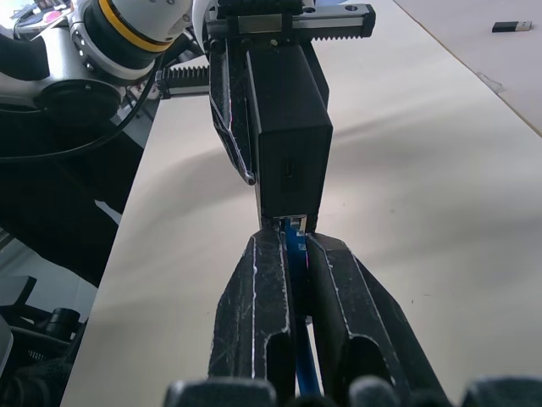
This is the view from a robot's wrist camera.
<question>Is the surface at [439, 172] nearer the camera than the surface at [113, 265] is? Write 1 for yes and 0 for no.</question>
<answer>1</answer>
<question>What's the camera depth reading for the surface at [286, 193] (inches)? Number only.</question>
<answer>3.8</answer>
<question>what depth is the surface at [312, 18] at
(in inches) Number only.</question>
<answer>5.2</answer>
<question>From the camera's viewpoint, is the surface at [281, 275] closer in than the surface at [341, 203]? Write 1 for yes and 0 for no.</question>
<answer>1</answer>
<question>How far is the surface at [281, 275] from the surface at [286, 193] (inches)? Number only.</question>
<answer>1.3</answer>
